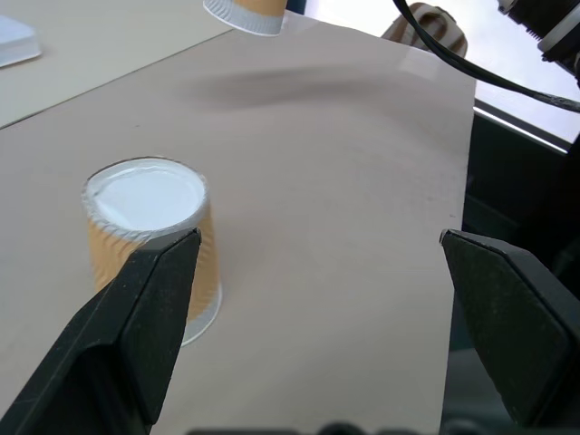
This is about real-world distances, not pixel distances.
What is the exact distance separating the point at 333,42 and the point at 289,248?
455 millimetres

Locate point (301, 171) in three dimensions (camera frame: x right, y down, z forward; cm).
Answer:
(1.0, -4.0, 31.7)

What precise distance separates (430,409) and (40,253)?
24.3 cm

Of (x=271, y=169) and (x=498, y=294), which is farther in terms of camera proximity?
(x=271, y=169)

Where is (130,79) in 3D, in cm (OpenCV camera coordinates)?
(-17.4, -15.0, 38.8)

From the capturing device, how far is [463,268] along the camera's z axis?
9.2 centimetres

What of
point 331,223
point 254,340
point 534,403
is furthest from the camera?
point 331,223

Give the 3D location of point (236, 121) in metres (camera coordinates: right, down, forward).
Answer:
(-0.053, -0.095, 0.358)

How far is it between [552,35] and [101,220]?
1.190 ft

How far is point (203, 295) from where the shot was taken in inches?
7.32

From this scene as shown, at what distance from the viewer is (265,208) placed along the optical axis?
27.7 cm

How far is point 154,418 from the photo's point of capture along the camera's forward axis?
0.069 metres

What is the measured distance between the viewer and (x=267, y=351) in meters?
0.197

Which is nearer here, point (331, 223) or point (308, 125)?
point (331, 223)

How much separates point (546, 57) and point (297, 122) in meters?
0.225

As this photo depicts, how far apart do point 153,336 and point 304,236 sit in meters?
0.197

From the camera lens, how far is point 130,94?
365 mm

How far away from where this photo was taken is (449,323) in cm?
22.9

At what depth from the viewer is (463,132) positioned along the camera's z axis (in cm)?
42.0

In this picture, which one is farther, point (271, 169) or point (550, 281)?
point (271, 169)

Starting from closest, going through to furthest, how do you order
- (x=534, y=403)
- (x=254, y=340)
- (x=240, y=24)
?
(x=534, y=403) → (x=254, y=340) → (x=240, y=24)

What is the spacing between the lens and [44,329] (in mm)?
187

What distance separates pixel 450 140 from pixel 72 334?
1.366 ft
